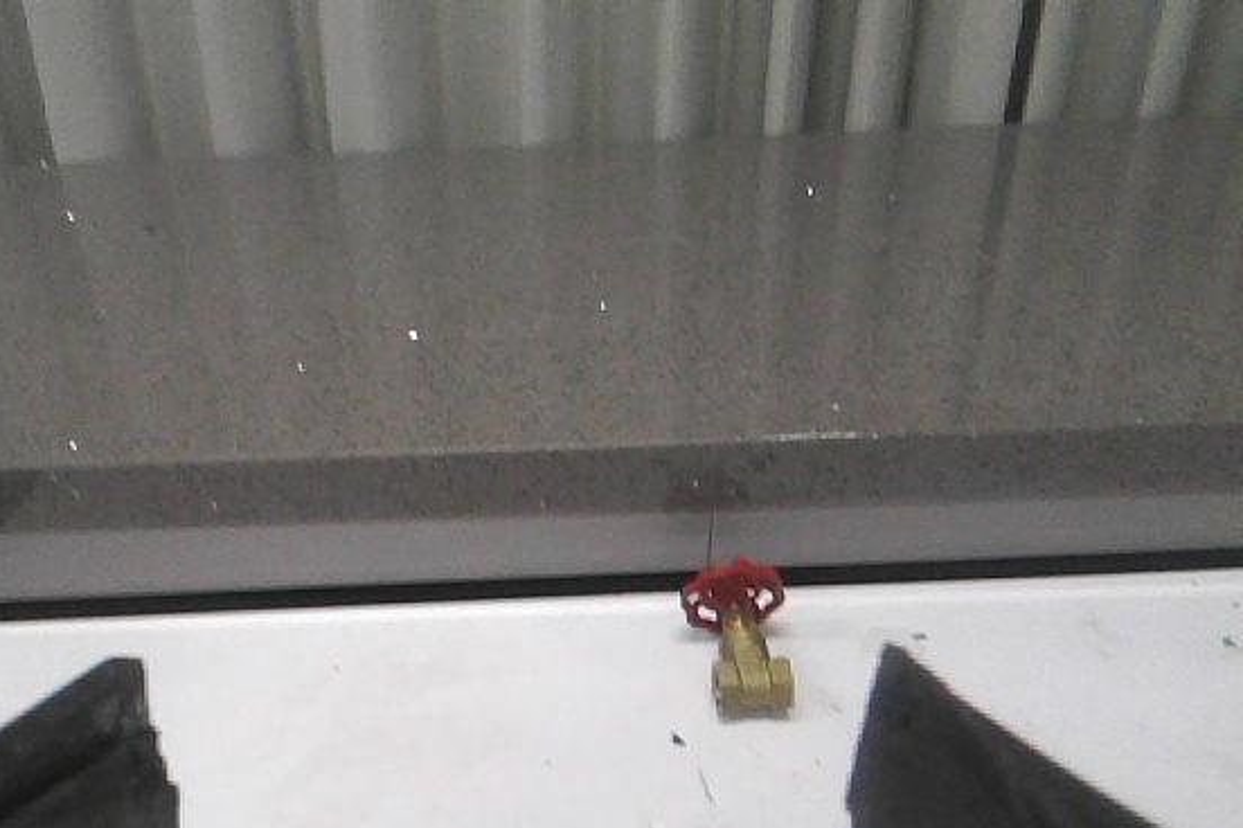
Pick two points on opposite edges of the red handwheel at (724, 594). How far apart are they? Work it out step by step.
Physical size ≈ 5.2 cm
Edge pixels: (682, 603), (781, 584)
Apparent size = √((781 − 682)² + (603 − 584)²) = 101 px
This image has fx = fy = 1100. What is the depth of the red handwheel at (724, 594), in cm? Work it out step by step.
Depth = focal length × physical size / apparent size = 1100 × 5.2 / 101 = 56.6 cm
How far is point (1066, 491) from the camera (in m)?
0.570
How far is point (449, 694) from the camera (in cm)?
53.9
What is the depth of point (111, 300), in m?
0.754
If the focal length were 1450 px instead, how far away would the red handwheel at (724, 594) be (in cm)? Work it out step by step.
Depth = focal length × physical size / apparent size = 1450 × 5.2 / 101 = 74.7 cm
